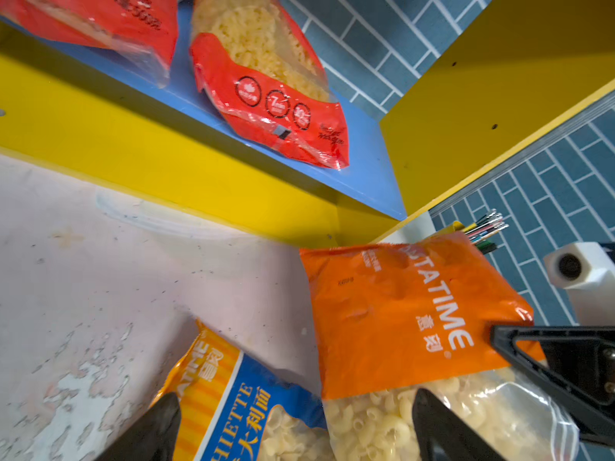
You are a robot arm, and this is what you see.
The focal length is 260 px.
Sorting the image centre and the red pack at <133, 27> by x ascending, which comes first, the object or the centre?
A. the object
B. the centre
A

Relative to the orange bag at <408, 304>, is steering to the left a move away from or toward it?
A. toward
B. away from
B

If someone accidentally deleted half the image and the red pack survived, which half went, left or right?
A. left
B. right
B

